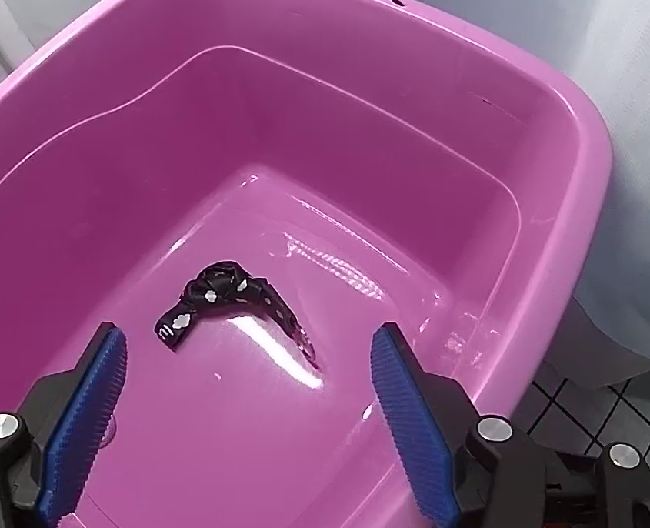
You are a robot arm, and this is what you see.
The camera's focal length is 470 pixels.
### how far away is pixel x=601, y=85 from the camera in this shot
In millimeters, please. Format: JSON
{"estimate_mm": 172}

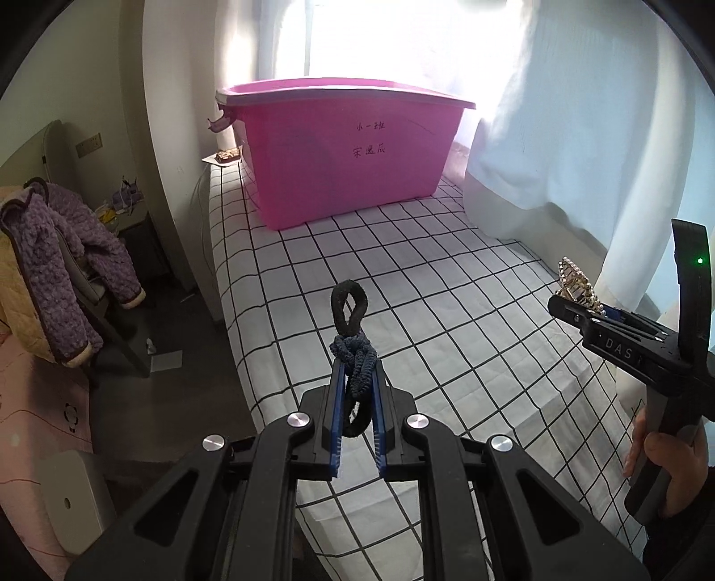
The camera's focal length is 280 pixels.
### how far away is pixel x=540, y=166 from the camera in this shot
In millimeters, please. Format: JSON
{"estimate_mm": 286}

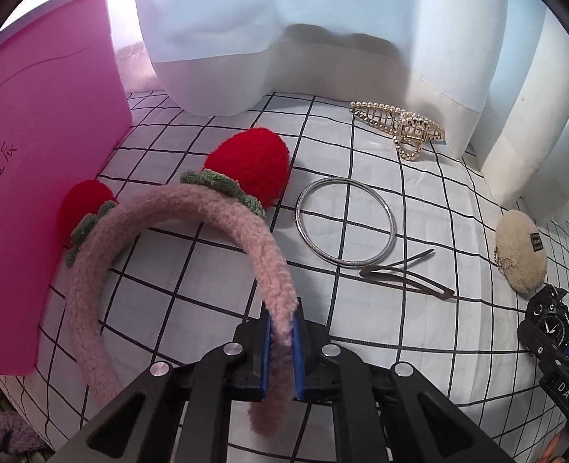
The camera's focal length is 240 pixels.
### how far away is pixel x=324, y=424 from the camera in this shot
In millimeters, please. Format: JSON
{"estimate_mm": 96}

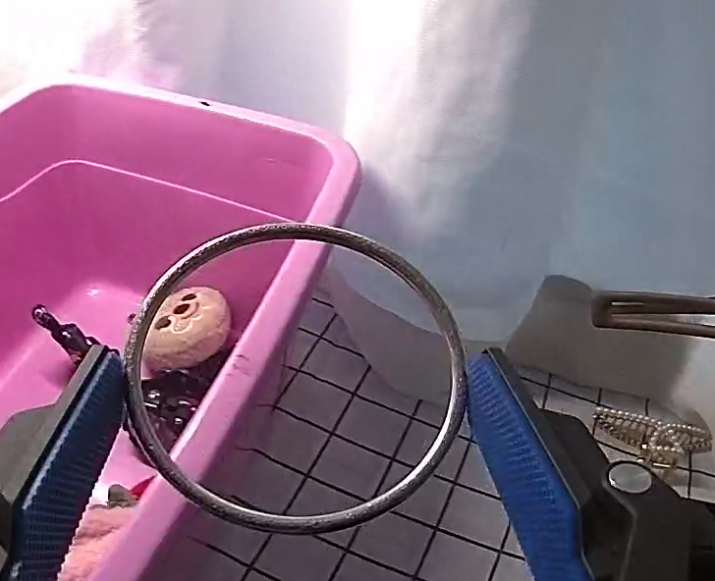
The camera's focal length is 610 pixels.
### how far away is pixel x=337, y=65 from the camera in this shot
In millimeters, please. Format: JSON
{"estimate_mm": 391}

